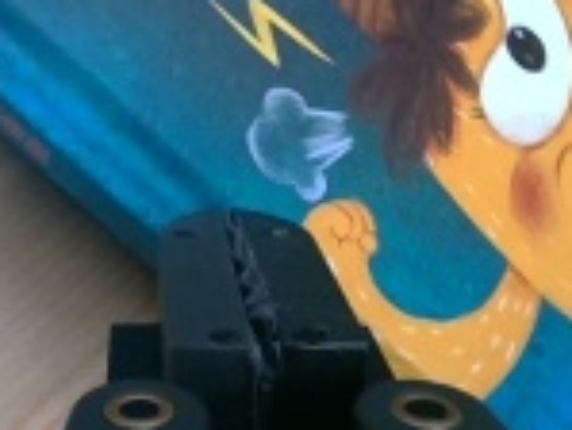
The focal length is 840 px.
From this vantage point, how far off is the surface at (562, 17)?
15.7 cm
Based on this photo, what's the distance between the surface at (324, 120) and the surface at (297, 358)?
5.5 cm
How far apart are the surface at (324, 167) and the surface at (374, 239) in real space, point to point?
1.2 cm
